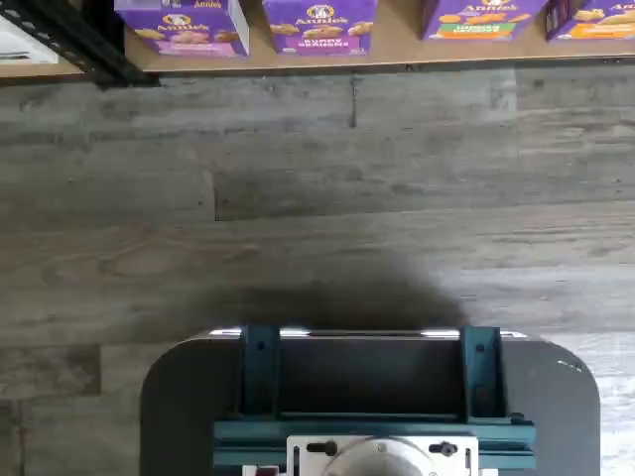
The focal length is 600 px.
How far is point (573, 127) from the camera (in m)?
0.981
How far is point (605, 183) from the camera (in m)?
0.977
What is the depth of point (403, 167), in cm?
98.4
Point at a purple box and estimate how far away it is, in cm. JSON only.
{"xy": [177, 27], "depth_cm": 77.9}
